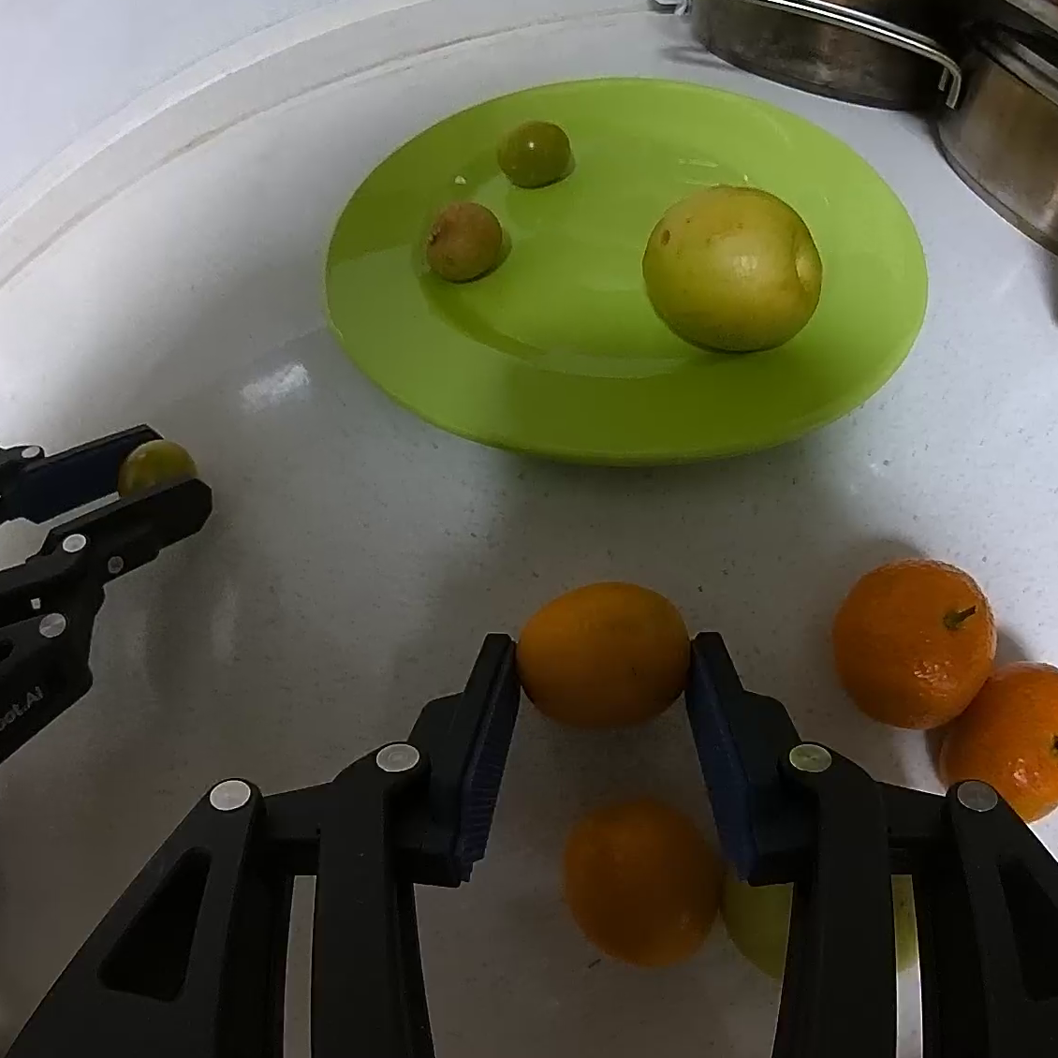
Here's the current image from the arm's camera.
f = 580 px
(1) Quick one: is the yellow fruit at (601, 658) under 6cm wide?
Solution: yes
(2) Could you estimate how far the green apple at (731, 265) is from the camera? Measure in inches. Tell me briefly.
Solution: Along the camera's viewing axis, the green apple at (731, 265) is 5.4in out.
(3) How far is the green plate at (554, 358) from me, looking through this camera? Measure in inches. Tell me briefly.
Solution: The distance between the lens and the green plate at (554, 358) is 6.7in.
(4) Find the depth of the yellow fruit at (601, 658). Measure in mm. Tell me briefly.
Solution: The yellow fruit at (601, 658) appears at a camera distance of 104mm.
